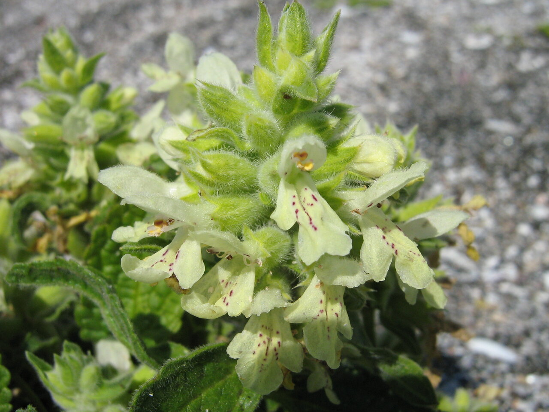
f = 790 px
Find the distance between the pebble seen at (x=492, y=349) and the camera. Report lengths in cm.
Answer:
~19.3 centimetres
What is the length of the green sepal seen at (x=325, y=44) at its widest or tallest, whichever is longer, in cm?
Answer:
~1.0 centimetres
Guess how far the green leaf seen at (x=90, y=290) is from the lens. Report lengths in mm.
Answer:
~130 millimetres
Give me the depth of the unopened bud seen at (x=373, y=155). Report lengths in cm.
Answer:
~11.7 centimetres
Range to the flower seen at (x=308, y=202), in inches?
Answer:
~4.5 inches
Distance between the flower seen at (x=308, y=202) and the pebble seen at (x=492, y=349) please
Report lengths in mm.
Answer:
~99 millimetres
